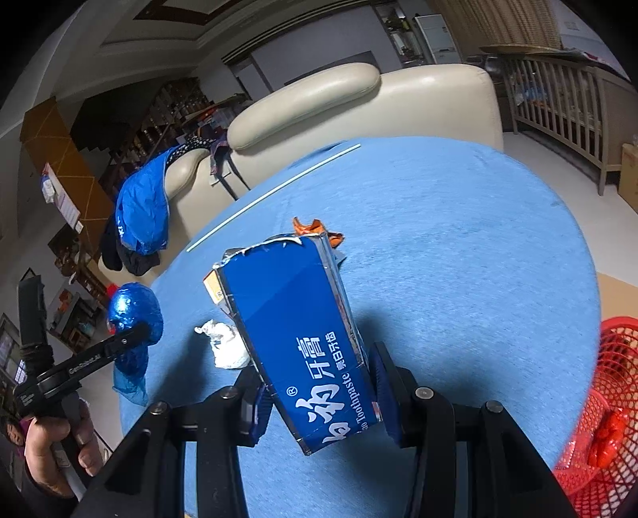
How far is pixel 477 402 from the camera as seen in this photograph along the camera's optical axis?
0.130 m

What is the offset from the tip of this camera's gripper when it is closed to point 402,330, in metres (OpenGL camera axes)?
(0.067, -0.006, -0.070)

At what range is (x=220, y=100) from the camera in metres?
3.485

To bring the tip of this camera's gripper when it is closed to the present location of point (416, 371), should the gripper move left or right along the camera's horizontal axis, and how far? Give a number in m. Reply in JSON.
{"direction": "right", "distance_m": 0.071}

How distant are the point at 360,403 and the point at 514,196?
0.323m

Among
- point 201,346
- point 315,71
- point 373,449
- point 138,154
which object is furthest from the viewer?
point 315,71

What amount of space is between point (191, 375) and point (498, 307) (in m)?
0.349

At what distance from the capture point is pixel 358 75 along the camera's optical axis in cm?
49.4

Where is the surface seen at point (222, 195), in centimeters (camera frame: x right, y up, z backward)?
(-37.5, 32.1, -83.4)

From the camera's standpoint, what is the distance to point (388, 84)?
0.516 meters

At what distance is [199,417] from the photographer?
5.9cm

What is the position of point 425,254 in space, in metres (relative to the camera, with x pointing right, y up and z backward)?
(0.110, 0.028, -0.245)

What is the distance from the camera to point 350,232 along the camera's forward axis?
12.94 inches

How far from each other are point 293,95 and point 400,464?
2.608 ft

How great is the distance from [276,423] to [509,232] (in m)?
0.303

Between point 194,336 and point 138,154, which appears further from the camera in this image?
point 138,154

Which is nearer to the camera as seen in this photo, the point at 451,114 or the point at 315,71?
the point at 451,114

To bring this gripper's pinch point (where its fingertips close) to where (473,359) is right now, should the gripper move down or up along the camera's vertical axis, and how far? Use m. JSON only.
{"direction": "down", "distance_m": 0.023}

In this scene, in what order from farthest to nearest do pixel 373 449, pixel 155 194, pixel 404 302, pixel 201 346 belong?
pixel 155 194, pixel 201 346, pixel 404 302, pixel 373 449

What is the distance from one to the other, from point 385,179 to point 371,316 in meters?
0.285

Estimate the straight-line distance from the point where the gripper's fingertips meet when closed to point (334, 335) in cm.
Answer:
4.4

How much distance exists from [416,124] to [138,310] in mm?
764

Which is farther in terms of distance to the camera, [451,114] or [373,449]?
[451,114]

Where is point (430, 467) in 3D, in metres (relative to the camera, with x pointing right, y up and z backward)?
(0.026, -0.045, -0.042)

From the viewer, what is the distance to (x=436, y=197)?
0.304m

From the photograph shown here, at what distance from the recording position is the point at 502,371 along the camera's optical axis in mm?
134

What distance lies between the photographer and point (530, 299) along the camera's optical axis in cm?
15.4
